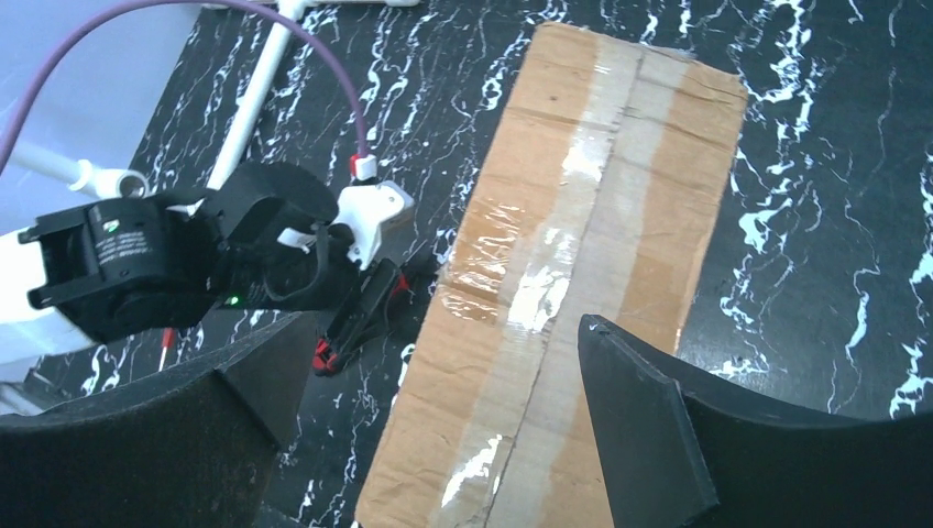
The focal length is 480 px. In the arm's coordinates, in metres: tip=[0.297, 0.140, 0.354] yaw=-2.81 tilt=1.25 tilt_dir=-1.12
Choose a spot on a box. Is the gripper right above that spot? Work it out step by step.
Box: at (583, 275)
Spot straight below the gripper: (519, 372)
Gap right in the picture ≈ 0.036 m
Gap up in the picture ≈ 0.050 m
Picture right, in the arm's axes = (cos(yaw), sin(yaw)) = (cos(-2.81), sin(-2.81)) = (-0.946, -0.326)
Picture up, in the arm's axes = (-sin(yaw), cos(yaw)) = (0.326, -0.946)
Move = gap right · picture right + gap up · picture up = 0.036 · (-0.946, -0.326) + 0.050 · (0.326, -0.946) = (-0.018, -0.059) m
Target = tip + move = (0.297, 0.140) + (-0.018, -0.059) = (0.279, 0.081) m
Length of the move = √((-0.018)² + (-0.059)²) = 0.062 m
Lined up (within 0.02 m)? 0.062 ≥ 0.02, so no
